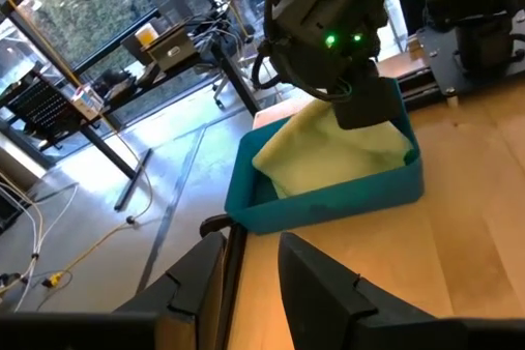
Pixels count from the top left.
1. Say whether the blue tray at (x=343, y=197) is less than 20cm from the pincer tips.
no
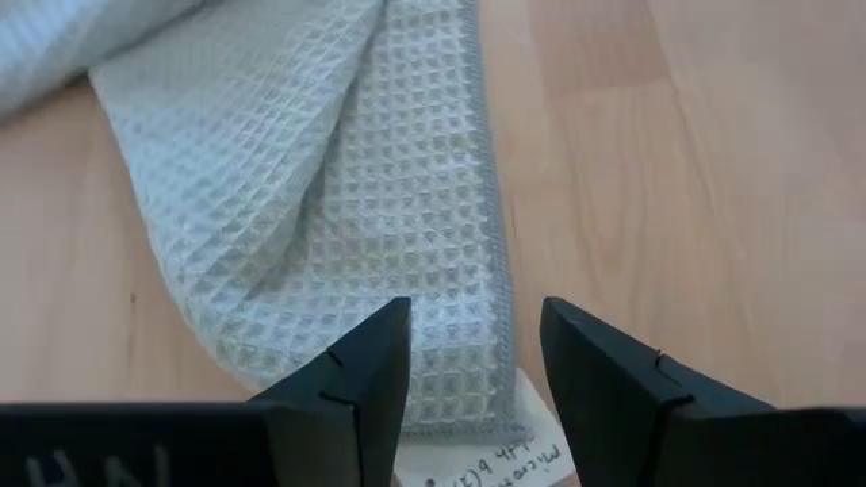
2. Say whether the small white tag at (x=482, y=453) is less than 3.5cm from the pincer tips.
no
